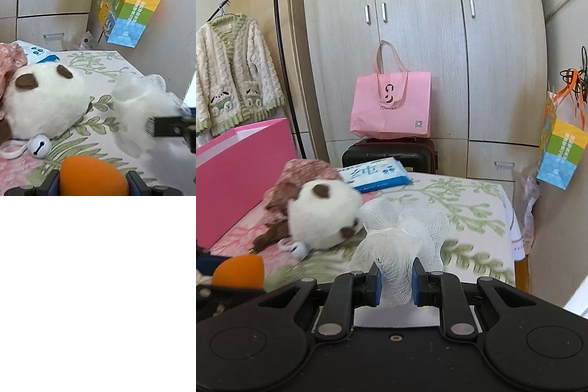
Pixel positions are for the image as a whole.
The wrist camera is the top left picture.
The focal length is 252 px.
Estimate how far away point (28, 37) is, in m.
1.03
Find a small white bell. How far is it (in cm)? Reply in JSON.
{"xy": [40, 147], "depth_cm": 21.7}
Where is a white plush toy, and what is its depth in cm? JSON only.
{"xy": [45, 102], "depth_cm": 20.8}
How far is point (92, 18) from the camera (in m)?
1.11
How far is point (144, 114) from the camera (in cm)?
22.2
